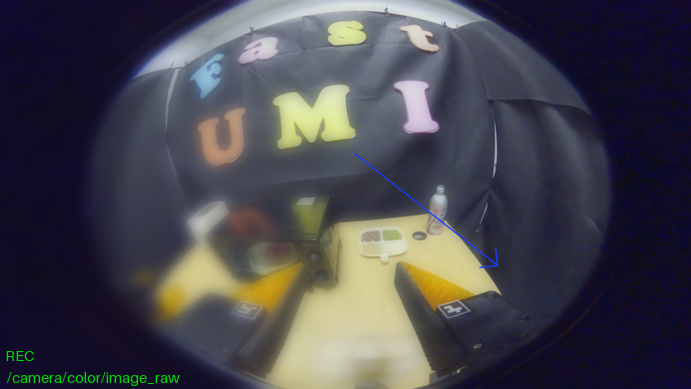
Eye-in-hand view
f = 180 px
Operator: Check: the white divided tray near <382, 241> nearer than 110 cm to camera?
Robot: Yes.
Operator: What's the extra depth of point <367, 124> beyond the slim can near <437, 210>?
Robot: I'd say 14.8 cm.
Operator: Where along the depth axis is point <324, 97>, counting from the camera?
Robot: Depth: 64.0 cm.
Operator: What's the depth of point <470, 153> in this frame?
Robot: It's roughly 64.0 cm from the lens.
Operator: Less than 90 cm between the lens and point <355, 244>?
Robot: Yes.
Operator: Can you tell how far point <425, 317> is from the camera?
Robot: About 6.3 cm.
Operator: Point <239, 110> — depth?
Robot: The depth is 63.3 cm.
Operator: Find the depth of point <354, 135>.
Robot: About 68.8 cm from the camera.
